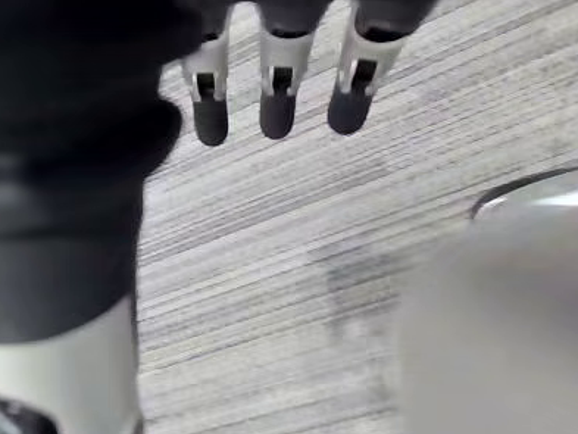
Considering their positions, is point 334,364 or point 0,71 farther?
point 334,364

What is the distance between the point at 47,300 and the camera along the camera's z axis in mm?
56

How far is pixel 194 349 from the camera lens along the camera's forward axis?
541 millimetres

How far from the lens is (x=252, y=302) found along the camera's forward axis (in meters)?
0.53

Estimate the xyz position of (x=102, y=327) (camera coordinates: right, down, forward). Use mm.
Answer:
(-28, 16, 64)

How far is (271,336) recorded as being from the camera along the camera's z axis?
20.68 inches

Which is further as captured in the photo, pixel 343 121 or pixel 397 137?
pixel 397 137

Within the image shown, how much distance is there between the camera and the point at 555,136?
19.47 inches

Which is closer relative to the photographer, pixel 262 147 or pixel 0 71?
pixel 0 71

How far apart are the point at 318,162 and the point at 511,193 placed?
205 millimetres

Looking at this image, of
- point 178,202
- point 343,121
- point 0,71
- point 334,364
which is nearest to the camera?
point 0,71

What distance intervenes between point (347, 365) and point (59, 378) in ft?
1.55

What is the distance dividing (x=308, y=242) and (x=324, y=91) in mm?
186

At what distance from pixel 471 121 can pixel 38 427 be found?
52.4cm

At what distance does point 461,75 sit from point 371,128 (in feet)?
0.37

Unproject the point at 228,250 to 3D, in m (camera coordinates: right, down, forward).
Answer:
(-0.075, 0.042, 0.547)

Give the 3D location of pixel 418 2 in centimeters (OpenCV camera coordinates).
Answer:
(2.6, -4.3, 9.1)

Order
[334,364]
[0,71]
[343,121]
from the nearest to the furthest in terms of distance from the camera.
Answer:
[0,71]
[343,121]
[334,364]

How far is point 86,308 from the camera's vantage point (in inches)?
2.40

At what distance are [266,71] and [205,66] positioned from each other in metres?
0.04

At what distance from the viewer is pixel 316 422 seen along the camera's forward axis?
50.4 cm

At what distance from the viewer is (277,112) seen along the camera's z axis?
206 millimetres

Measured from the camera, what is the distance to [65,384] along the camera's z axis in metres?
0.06
